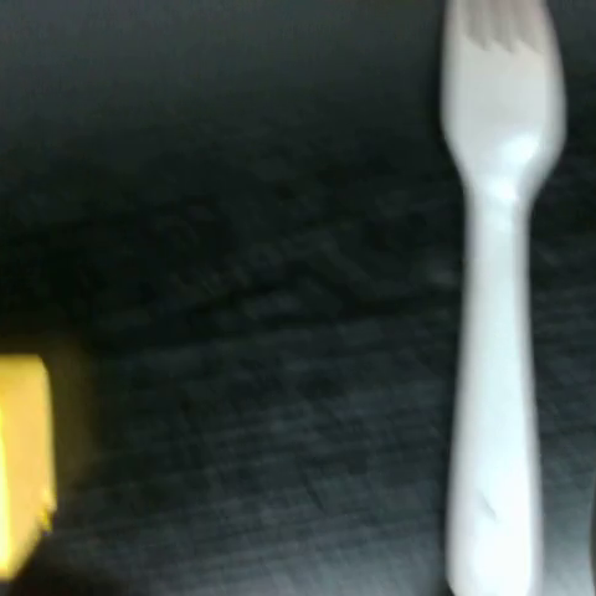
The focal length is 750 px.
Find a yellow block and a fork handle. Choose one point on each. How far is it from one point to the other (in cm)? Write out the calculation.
Yellow block: pixel (15, 416), depth ≈ 16.8 cm
Fork handle: pixel (494, 534), depth ≈ 21.0 cm
Difference in the image plane ≈ 12.0 cm
Depth difference = 21.0 - 16.8 = 4.2 cm
Total distance = √(difference in the image plane² + depth difference²) = √(12.0² + 4.2²) = 12.7 cm
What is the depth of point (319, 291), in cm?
20.9
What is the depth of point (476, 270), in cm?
21.1
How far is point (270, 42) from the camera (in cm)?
20.4
